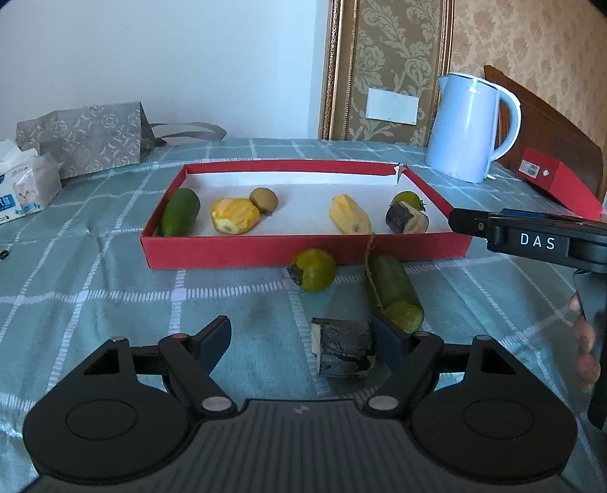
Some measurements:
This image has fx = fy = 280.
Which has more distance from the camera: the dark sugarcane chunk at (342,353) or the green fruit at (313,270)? green fruit
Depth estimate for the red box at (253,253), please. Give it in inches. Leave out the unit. 8.8
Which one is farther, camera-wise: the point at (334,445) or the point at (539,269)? point at (539,269)
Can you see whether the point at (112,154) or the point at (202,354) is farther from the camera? point at (112,154)
